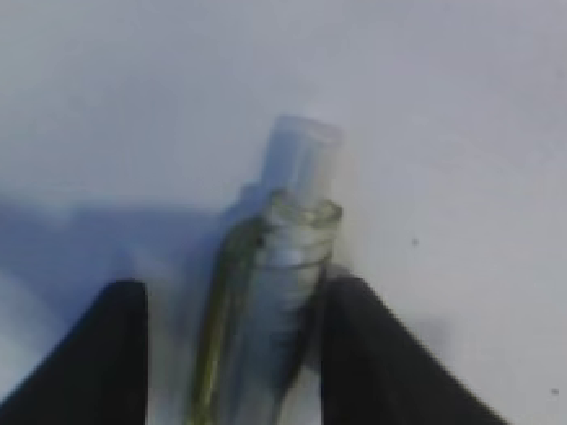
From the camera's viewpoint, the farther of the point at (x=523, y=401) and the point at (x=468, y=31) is the point at (x=523, y=401).
